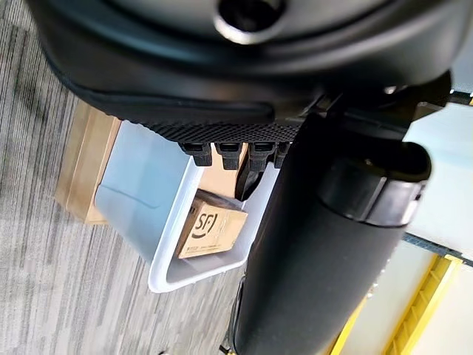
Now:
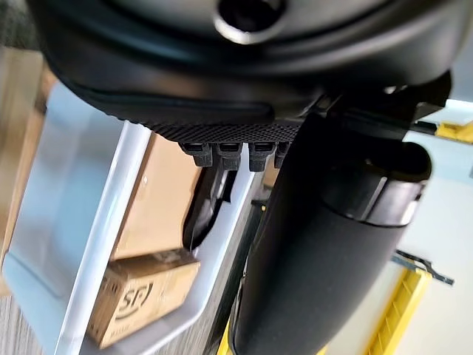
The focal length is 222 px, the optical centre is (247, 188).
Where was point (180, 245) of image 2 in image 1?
[233, 196]
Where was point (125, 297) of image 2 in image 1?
[200, 218]
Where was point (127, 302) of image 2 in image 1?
[200, 223]
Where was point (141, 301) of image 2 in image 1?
[208, 228]
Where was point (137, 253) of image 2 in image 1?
[205, 187]
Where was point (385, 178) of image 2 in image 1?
on the gripper
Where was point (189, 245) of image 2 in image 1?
[241, 196]
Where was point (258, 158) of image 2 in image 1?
on the gripper
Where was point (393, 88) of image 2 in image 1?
on the gripper
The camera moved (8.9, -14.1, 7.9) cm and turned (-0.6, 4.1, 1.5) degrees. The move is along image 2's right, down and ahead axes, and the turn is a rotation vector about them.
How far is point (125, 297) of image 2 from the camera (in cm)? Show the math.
In image 1: (200, 218)
Lens distortion: small
Without the rotation = (200, 218) rotated by (0.6, -4.1, -1.5) degrees = (184, 218)
Disparity in y = 218 - 297 = -79 px
Pixels from centre = 218 - 188 = 30 px
Depth = (focal length * move down - pixels from centre * move ahead) / disparity = (222 * (-14.1) - 30 * 7.9) / (-79) = (-3130.2 - 237) / (-79) = -3367.2 / (-79) = 42.6 cm
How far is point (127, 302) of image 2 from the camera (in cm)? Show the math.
In image 1: (200, 223)
Lens distortion: small
Without the rotation = (200, 223) rotated by (0.6, -4.1, -1.5) degrees = (184, 223)
Disparity in y = 223 - 302 = -79 px
Pixels from centre = 223 - 188 = 35 px
Depth = (focal length * move down - pixels from centre * move ahead) / disparity = (222 * (-14.1) - 35 * 7.9) / (-79) = (-3130.2 - 276.5) / (-79) = -3406.7 / (-79) = 43.1 cm
